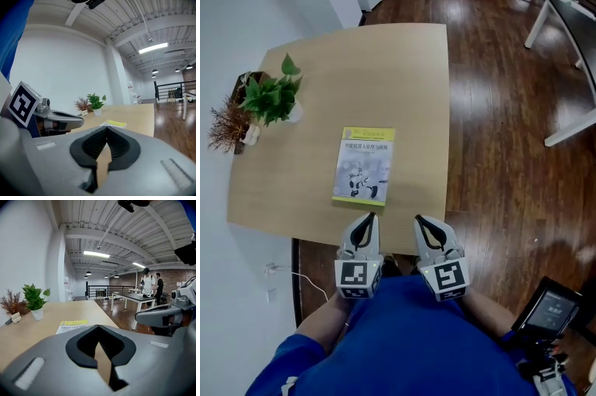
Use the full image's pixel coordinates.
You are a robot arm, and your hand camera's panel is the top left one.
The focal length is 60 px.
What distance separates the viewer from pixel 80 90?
106.8 cm

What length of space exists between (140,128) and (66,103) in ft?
3.275

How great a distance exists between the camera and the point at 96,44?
143.5 centimetres

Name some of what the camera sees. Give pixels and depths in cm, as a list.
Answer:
- book [114,123]: 42.4 cm

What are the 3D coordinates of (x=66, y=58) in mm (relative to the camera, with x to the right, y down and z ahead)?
(-616, -730, 918)

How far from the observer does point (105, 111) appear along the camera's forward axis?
2.752 feet

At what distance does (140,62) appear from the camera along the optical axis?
3435 mm

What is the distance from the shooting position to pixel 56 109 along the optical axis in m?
0.800

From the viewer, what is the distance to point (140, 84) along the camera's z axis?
4.120 meters

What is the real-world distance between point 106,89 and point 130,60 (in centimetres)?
304.1

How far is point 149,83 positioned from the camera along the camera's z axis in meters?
3.891

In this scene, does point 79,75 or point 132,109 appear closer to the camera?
point 132,109

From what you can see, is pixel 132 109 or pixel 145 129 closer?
pixel 145 129

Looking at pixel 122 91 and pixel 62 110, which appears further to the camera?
pixel 122 91

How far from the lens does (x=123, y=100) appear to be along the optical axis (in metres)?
1.524

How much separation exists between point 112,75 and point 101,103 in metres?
1.234

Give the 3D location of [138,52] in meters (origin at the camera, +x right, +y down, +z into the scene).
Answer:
(2.182, -2.597, 2.224)

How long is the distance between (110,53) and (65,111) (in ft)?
6.393
